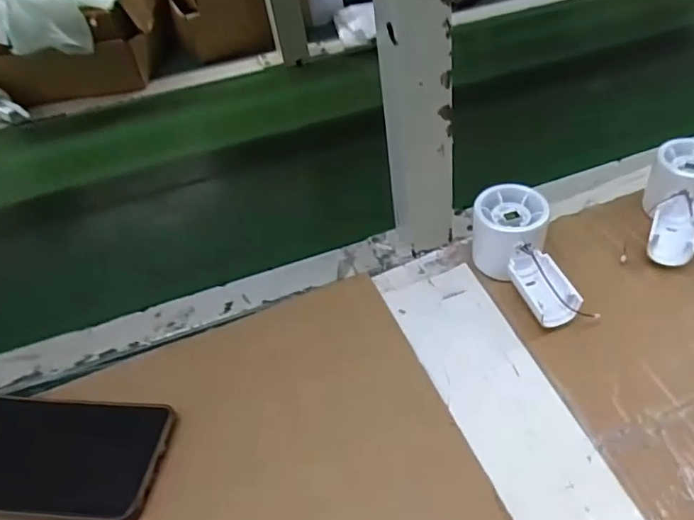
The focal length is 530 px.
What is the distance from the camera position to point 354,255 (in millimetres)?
481

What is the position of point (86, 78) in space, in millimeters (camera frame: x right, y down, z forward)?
(-369, -260, 799)

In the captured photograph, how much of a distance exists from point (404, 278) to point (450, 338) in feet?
0.25

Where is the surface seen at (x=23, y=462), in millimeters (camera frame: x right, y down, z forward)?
(-264, 168, 463)

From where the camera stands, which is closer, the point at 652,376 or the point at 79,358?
the point at 652,376

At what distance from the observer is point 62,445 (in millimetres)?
499

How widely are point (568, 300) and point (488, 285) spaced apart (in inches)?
2.76

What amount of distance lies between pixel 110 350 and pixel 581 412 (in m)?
0.36

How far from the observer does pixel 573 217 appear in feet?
1.54

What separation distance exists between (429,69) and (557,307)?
0.630 ft

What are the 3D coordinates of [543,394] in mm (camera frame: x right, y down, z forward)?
(135, 93, 352)

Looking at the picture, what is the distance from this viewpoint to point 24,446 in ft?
1.50

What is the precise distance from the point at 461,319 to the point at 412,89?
0.579 ft

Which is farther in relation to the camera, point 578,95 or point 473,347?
point 578,95

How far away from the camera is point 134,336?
1.469 feet

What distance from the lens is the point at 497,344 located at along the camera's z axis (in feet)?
1.27

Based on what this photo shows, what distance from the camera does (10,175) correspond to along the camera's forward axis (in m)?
0.81

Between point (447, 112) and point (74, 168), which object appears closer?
point (447, 112)

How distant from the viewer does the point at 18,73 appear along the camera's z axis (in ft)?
2.44

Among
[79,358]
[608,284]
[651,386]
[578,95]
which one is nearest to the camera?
[651,386]

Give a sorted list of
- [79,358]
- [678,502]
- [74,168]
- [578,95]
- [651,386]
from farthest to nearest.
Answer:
[74,168], [578,95], [79,358], [651,386], [678,502]

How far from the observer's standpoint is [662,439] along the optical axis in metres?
0.32

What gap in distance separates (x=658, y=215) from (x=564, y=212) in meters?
0.08
